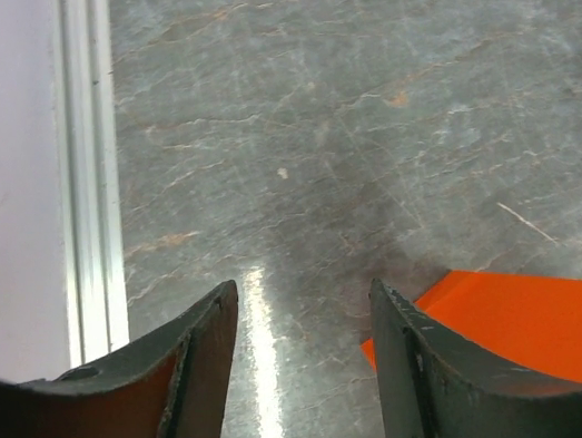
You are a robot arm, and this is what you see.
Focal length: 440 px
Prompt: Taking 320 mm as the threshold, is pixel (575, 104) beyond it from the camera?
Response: yes

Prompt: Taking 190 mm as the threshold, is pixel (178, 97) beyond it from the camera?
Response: yes

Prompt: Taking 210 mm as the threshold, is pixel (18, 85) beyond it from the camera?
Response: yes

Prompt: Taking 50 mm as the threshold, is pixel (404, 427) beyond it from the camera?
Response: yes

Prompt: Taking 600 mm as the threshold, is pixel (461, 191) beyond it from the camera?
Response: no

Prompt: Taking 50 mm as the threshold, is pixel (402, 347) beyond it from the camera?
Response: yes

